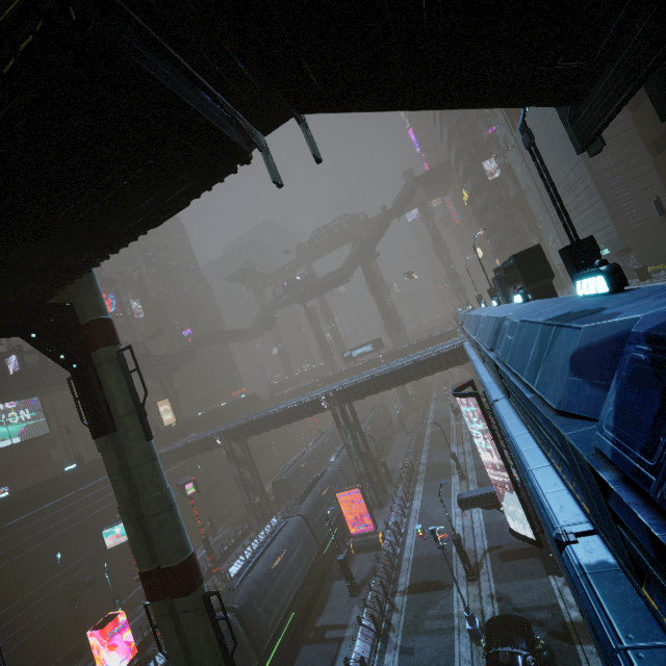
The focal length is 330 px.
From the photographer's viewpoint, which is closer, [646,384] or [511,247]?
[646,384]

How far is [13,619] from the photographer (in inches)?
1040

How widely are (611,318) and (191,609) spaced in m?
14.5

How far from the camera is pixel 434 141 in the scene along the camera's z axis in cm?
7562

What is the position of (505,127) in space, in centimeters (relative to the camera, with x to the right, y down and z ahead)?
(1854, -2212, 3584)

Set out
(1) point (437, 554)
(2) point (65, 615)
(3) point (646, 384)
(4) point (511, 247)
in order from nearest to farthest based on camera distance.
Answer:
(3) point (646, 384) < (1) point (437, 554) < (2) point (65, 615) < (4) point (511, 247)

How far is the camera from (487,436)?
1481 inches

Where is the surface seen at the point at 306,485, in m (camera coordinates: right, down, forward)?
(-3.27, 18.80, 41.06)

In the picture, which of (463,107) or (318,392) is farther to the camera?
(318,392)

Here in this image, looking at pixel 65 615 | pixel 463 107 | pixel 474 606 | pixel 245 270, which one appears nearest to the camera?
pixel 463 107

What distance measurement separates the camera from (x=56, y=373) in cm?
3647

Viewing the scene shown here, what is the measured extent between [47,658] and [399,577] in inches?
1199

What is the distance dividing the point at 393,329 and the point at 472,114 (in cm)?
3785

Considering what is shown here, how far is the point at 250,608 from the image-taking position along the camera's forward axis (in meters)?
18.2

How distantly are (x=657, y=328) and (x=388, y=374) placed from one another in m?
27.4

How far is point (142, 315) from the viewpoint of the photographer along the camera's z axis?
6738cm

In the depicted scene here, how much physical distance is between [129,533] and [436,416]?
4743 centimetres

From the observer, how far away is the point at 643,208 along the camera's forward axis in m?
20.6

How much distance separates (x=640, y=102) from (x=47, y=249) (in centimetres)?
3063

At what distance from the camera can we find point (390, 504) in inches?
1231

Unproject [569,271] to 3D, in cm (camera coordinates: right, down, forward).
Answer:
(562, -147, 790)

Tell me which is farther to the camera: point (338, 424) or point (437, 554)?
point (338, 424)

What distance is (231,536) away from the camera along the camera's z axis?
38375 mm
